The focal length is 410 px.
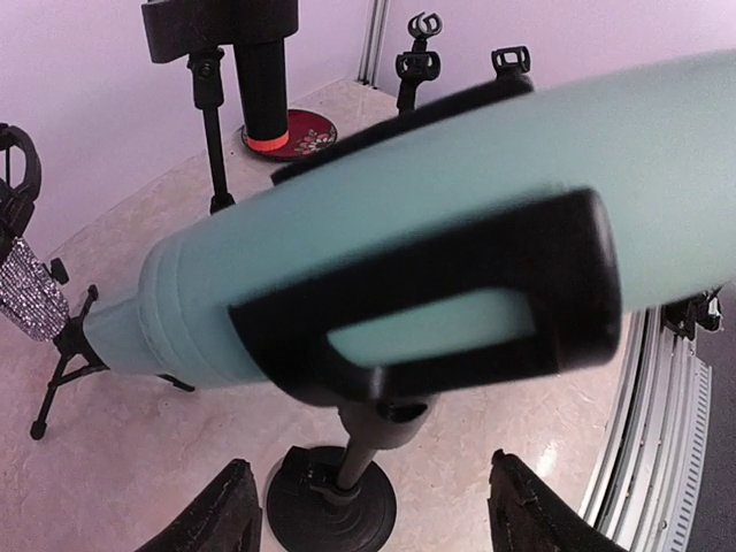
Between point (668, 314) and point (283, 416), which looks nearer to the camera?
point (283, 416)

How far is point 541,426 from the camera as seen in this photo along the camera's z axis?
1.279 feet

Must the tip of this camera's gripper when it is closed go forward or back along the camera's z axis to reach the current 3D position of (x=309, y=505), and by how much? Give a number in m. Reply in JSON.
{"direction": "forward", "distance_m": 0.213}

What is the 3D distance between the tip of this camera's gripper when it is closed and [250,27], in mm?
244

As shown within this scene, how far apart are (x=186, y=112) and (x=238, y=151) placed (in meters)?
0.112

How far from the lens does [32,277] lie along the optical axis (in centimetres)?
16.4

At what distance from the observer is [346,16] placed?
0.716 m

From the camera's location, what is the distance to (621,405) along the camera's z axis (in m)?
0.413

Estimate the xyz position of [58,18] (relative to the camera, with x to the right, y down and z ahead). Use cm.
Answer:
(-33.9, -28.0, 28.6)

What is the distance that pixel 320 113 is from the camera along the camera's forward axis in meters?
0.729

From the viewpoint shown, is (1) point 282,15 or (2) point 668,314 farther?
(2) point 668,314

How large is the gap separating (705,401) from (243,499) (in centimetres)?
62.4

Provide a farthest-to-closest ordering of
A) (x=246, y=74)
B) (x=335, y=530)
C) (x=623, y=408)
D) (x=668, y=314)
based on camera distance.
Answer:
(x=668, y=314) → (x=623, y=408) → (x=335, y=530) → (x=246, y=74)

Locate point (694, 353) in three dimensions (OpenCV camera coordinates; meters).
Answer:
(0.495, 0.117, 0.474)

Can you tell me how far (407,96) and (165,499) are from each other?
0.533 meters

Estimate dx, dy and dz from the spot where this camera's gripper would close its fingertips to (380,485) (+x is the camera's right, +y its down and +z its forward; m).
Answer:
(0.008, 0.135, 0.234)

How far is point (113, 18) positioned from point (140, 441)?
1.544 feet

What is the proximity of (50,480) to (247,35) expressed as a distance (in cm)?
42.4

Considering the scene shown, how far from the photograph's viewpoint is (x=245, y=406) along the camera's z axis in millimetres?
366

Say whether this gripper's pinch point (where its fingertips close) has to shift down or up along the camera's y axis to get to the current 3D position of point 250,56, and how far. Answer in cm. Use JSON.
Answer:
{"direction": "up", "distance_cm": 19.3}

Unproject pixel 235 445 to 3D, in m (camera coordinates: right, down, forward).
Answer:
(-0.124, 0.156, 0.341)

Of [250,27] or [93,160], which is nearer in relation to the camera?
[250,27]

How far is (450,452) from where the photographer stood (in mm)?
364

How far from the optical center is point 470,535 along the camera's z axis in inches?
12.28

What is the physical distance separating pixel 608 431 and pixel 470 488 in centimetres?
18.8

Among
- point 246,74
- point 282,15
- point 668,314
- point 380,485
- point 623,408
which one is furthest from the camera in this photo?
point 668,314

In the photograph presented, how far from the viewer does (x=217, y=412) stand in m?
0.358
